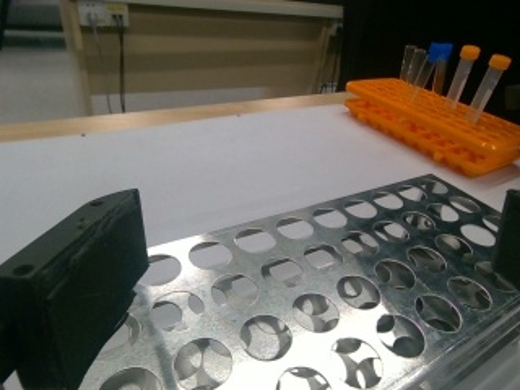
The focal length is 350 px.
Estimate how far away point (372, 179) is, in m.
0.394
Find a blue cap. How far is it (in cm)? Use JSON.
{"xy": [439, 51], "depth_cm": 42.9}
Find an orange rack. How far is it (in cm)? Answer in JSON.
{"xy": [475, 148], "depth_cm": 40.2}
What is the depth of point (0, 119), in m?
1.855
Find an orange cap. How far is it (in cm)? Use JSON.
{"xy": [472, 51], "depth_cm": 44.0}
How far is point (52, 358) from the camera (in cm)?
5.9
